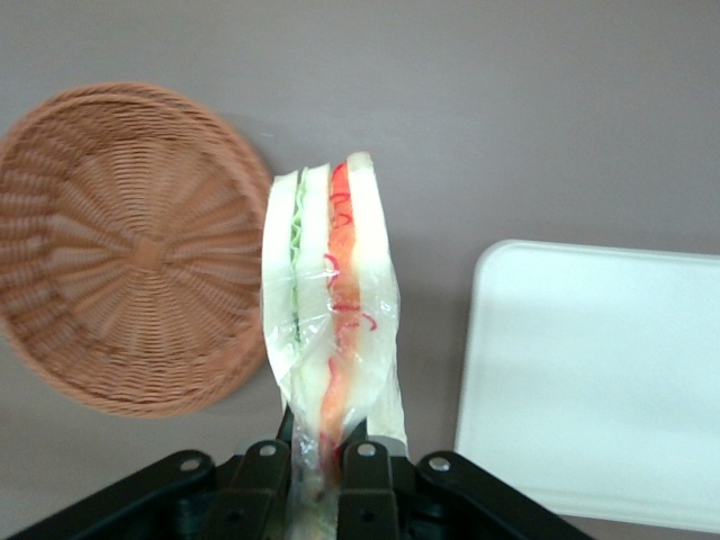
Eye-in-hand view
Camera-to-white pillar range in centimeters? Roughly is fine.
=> white pillar not visible
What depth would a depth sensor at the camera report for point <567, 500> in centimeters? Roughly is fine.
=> approx. 44 cm
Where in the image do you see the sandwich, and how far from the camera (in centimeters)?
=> <329, 336>, 15 cm
